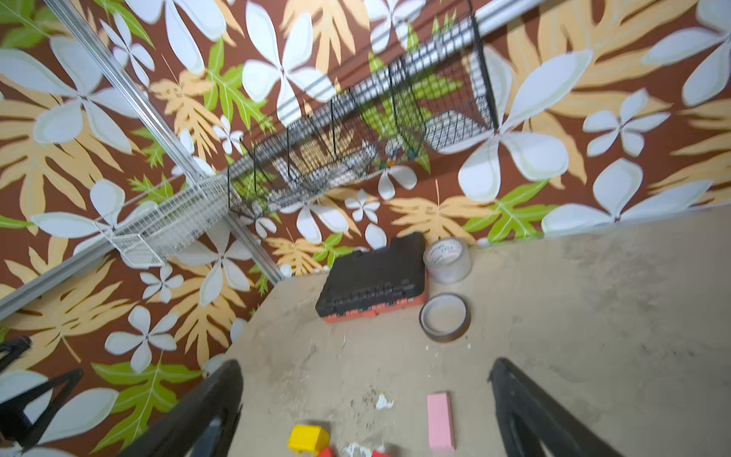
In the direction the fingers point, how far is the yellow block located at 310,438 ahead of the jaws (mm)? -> About 158 millimetres
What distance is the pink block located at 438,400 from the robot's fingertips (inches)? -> About 14 inches
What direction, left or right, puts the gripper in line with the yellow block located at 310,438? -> Left
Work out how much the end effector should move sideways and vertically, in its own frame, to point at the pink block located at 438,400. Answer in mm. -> Right by 107 millimetres; down by 284 millimetres
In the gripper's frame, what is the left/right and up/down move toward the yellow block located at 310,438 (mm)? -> Left by 82 millimetres; down by 368 millimetres
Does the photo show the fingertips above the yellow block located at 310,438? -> Yes
